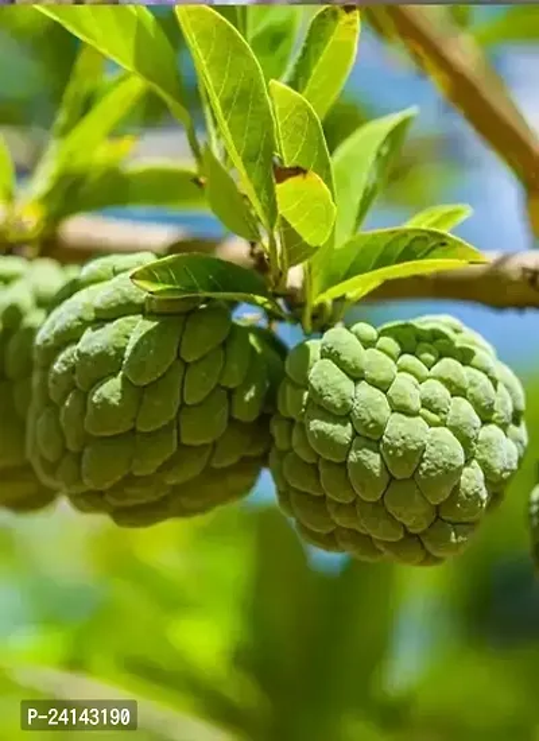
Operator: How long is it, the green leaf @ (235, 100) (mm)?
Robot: Estimated 67 mm.
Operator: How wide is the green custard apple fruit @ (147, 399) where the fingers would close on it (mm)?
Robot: 81 mm wide.
